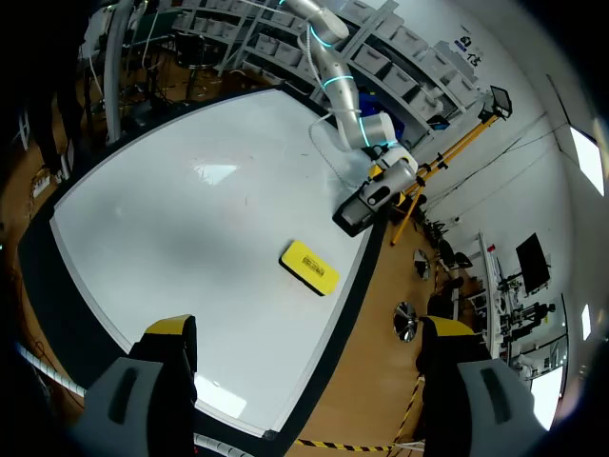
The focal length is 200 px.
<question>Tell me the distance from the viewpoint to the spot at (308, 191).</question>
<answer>0.472 metres</answer>
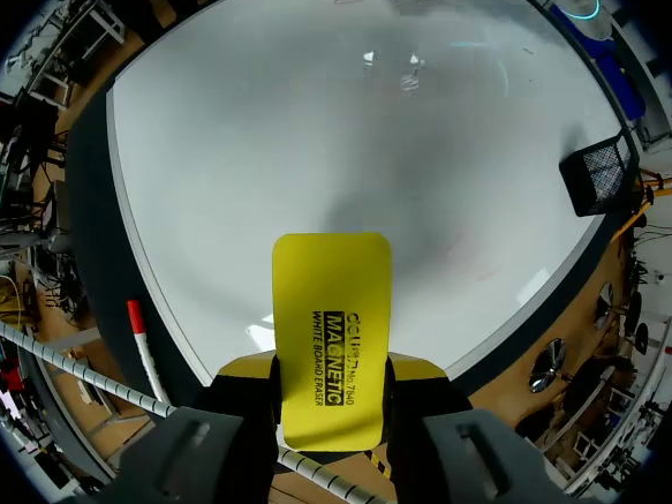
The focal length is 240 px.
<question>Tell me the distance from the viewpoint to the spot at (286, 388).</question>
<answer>0.087 metres</answer>
